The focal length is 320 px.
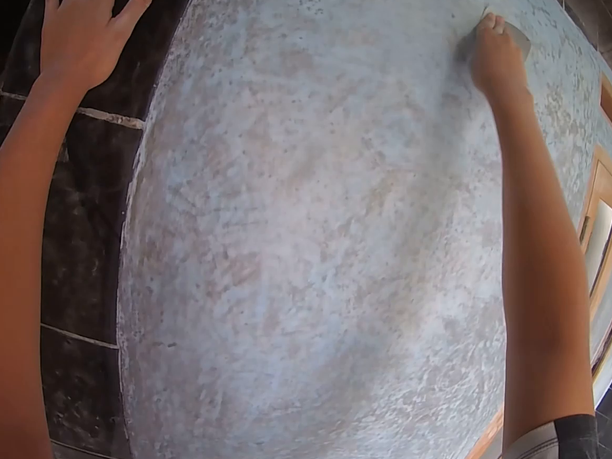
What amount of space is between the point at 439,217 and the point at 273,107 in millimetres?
258

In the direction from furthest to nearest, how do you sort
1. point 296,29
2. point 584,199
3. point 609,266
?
1. point 609,266
2. point 584,199
3. point 296,29

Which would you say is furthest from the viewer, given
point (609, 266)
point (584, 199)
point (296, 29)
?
point (609, 266)

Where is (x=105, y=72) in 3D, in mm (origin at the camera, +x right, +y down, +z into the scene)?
(-186, -135, 226)

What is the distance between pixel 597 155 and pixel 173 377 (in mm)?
966

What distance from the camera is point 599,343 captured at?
90.7 cm

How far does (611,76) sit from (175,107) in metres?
1.040

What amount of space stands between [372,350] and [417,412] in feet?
0.748

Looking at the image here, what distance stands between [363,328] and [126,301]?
29.7 cm

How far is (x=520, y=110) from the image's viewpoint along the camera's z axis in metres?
0.258

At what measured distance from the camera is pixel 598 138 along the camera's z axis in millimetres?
522

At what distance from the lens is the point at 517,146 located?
0.253m

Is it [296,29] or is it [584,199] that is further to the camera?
[584,199]

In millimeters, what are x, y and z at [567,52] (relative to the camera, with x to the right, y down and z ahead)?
(523, -356, 418)

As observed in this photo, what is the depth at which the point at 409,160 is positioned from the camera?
1.206 feet

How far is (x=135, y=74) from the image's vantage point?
25.2 cm

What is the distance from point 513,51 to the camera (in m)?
0.284

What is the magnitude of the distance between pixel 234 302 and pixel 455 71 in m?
0.395

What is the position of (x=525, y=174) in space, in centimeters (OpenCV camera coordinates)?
(20.0, -4.8, 24.4)

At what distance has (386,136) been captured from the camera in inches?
13.77

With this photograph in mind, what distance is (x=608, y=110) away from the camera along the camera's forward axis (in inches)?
21.60

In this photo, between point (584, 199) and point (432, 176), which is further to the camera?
point (584, 199)
